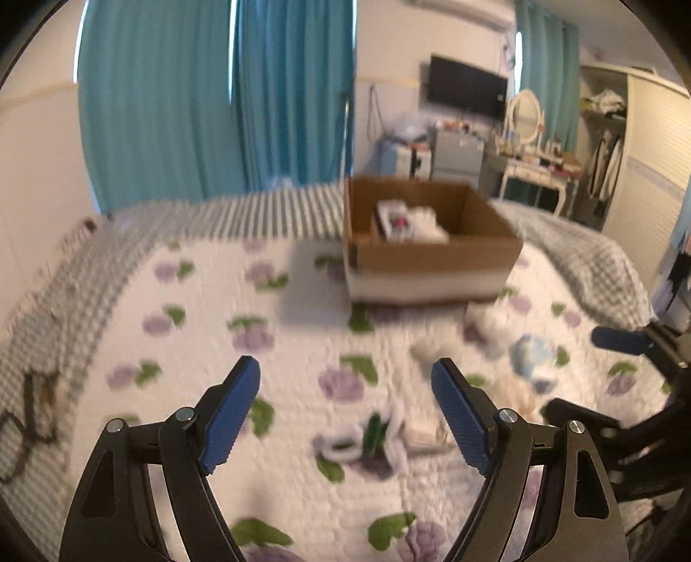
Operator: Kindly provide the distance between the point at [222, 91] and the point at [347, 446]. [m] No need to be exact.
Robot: 2.1
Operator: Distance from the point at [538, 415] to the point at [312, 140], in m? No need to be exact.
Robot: 2.2
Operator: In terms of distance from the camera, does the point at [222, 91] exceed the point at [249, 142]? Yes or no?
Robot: No.
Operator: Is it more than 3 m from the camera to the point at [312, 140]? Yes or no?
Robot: No.
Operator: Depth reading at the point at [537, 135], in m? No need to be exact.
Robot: 1.6
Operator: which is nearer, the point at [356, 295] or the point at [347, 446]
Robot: point at [347, 446]
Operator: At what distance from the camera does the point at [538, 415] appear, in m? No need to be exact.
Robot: 0.2
